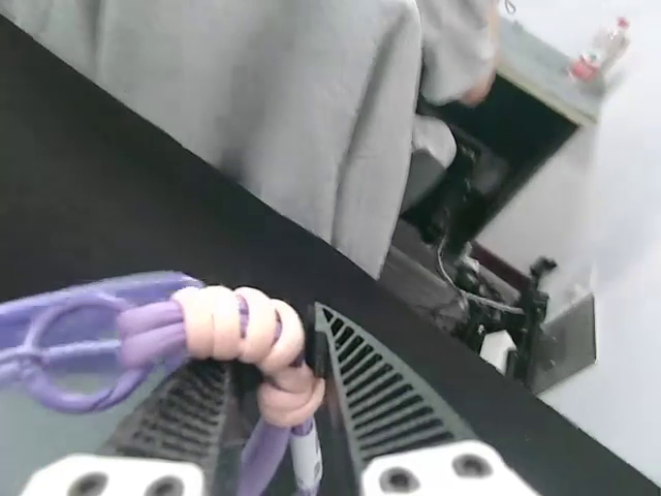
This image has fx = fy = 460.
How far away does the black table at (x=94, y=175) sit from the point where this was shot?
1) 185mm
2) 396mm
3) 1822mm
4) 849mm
2) 396mm
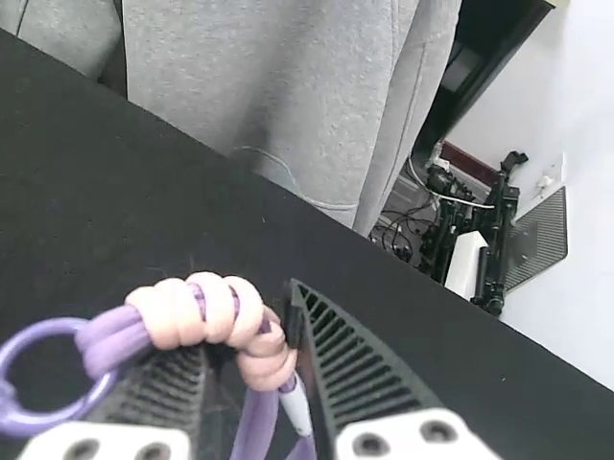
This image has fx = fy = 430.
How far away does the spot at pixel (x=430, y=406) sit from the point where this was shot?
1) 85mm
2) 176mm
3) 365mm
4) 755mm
1) 85mm
